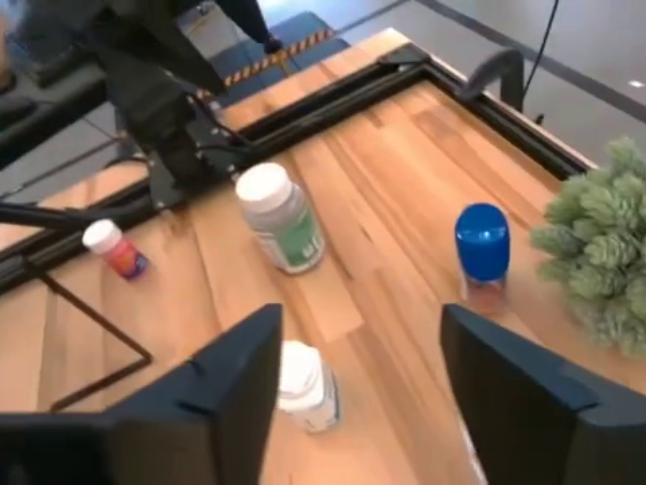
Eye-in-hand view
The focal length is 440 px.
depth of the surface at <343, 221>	50.7 centimeters.
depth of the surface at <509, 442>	7.5 centimeters.
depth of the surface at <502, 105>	52.6 centimeters.
